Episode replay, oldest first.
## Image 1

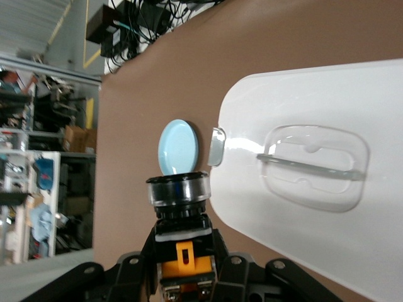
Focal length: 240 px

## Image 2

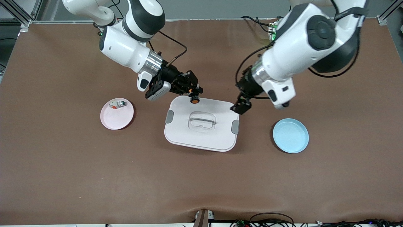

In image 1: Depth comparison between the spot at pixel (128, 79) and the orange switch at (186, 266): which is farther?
The spot at pixel (128, 79).
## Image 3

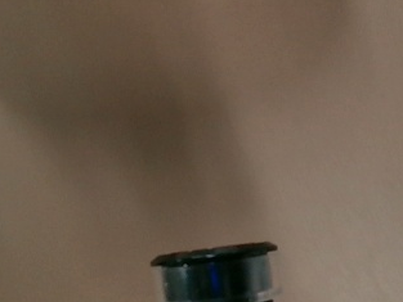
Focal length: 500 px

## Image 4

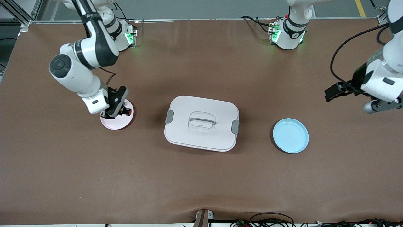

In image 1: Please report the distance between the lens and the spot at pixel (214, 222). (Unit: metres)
0.582 meters.
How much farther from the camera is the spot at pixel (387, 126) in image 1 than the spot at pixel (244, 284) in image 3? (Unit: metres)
0.110 meters.
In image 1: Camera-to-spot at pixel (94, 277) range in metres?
0.104 meters.
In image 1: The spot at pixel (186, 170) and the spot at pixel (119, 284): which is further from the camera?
The spot at pixel (186, 170).
